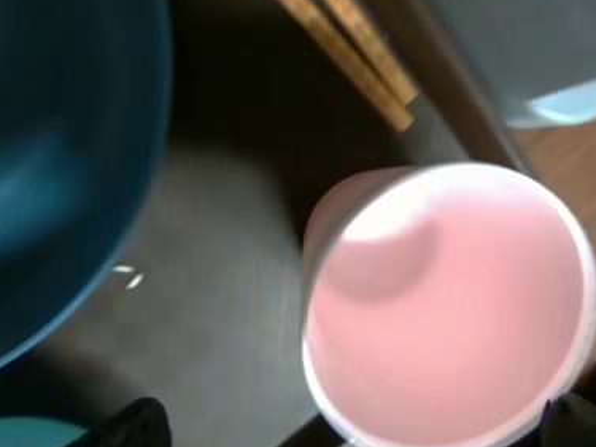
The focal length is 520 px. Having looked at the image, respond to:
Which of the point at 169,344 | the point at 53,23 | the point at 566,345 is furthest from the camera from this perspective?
the point at 169,344

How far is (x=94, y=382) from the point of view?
0.20m

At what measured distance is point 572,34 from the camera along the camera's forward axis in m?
0.12

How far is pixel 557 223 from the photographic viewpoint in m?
0.12

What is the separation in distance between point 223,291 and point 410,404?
88 mm

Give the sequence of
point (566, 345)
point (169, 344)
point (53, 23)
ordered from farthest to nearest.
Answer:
point (169, 344), point (53, 23), point (566, 345)

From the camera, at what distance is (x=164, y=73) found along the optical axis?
0.14m

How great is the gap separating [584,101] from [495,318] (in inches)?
3.24

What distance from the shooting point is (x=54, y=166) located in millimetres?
181

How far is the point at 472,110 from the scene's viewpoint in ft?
0.60

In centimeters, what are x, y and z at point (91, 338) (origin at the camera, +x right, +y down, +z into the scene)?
(-7.6, 4.3, 20.0)

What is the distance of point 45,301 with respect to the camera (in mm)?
154

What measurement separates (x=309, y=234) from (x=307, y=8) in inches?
3.05

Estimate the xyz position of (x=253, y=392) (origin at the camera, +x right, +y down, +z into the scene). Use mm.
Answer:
(-17, 69, 211)

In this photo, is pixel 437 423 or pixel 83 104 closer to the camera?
pixel 437 423

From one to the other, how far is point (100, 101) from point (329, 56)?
77 mm

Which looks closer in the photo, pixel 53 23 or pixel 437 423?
pixel 437 423

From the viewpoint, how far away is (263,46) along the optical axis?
0.18 m

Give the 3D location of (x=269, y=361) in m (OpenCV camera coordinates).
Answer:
(-0.011, 0.056, 0.209)

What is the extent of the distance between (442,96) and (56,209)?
0.454ft

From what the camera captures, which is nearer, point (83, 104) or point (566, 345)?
point (566, 345)

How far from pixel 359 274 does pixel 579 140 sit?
107 millimetres

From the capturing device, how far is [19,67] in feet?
0.58
